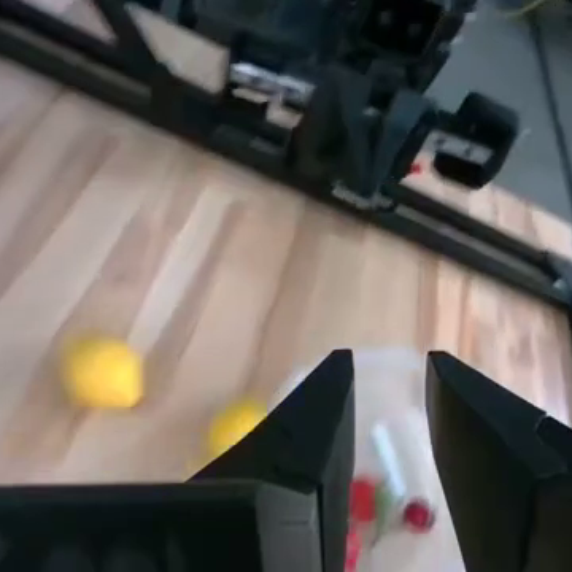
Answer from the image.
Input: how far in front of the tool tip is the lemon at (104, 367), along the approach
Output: 19.1 cm
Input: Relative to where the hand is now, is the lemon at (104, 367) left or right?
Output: left
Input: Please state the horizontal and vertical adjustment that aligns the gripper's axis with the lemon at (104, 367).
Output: left 16.9 cm and down 10.9 cm
